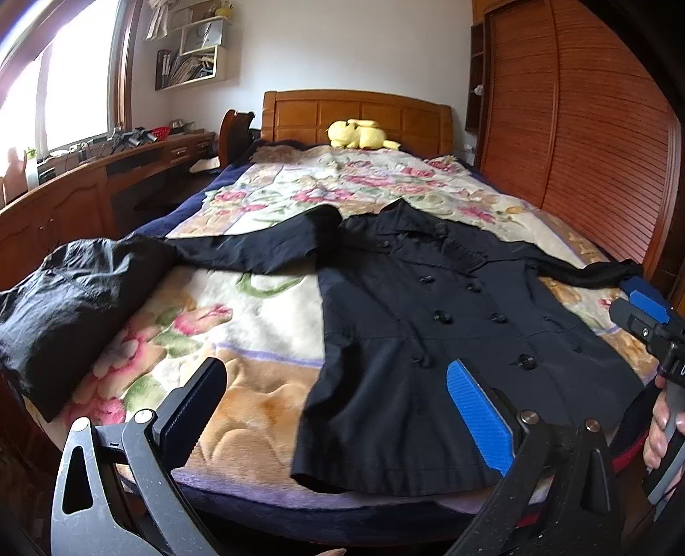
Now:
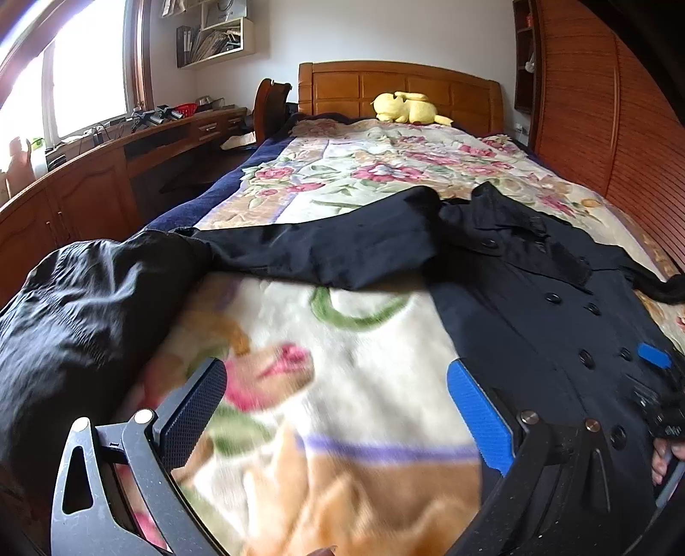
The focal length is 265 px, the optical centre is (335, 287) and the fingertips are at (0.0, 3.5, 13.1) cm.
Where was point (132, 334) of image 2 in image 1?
[124, 295]
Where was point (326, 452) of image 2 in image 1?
[226, 348]
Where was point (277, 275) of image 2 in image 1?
[219, 266]
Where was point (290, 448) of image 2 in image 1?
[208, 349]
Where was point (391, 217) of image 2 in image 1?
[293, 226]
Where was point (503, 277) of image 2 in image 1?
[382, 266]
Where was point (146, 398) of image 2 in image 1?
[128, 335]
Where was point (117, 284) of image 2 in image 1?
[115, 266]
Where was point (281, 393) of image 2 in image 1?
[210, 325]
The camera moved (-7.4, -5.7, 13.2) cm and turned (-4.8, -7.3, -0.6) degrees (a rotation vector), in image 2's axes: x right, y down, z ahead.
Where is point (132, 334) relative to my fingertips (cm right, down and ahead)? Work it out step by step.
In image 1: (124, 295)
Lens distortion: too large to triangulate
Depth by eye ≈ 17.5 cm
Right of the camera ≈ -17.3 cm
Down from the camera ≈ 4.0 cm
Offset = (right, down, depth) - fingertips = (-17.3, 4.0, 17.5) - (0.0, 3.5, 13.1) = (-17.3, 0.5, 4.4) cm
If I closed now, would that point be between the fingertips? no
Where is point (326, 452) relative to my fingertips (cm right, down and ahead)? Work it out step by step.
In image 1: (226, 348)
Lens distortion: too large to triangulate
Depth by eye ≈ 13.6 cm
Right of the camera ≈ -0.5 cm
Down from the camera ≈ 9.8 cm
Offset = (right, down, depth) - fingertips = (-0.5, 9.8, 13.6) - (0.0, 3.5, 13.1) = (-0.5, 6.3, 0.5) cm
If I closed now, would that point be between the fingertips? no
